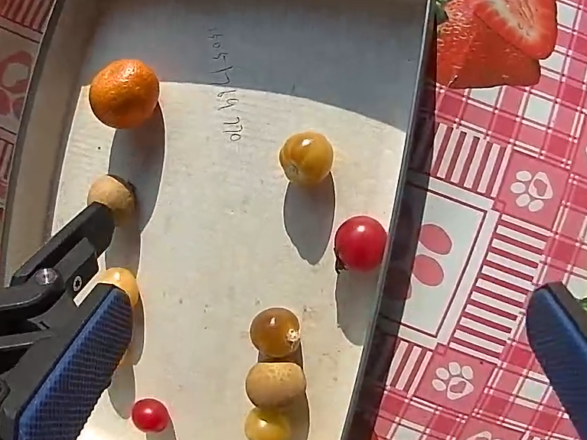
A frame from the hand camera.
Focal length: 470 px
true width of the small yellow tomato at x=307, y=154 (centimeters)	2.3
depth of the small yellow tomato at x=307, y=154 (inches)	7.8
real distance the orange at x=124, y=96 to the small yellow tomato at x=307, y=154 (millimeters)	96
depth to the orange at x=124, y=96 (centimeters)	21.4
